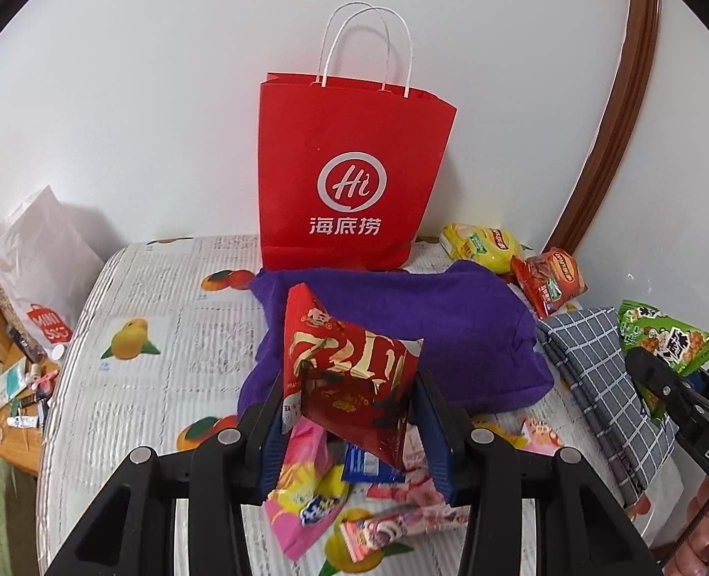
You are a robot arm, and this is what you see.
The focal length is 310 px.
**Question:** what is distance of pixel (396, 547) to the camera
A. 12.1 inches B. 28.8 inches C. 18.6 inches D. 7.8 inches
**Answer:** D

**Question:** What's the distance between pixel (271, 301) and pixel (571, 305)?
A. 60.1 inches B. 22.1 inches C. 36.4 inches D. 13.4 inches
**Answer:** B

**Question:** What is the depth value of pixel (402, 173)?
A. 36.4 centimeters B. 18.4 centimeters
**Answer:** A

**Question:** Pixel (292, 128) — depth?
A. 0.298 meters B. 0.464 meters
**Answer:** A

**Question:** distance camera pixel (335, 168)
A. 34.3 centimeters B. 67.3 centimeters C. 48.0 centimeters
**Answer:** A

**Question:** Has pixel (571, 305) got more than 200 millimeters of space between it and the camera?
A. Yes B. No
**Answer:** A

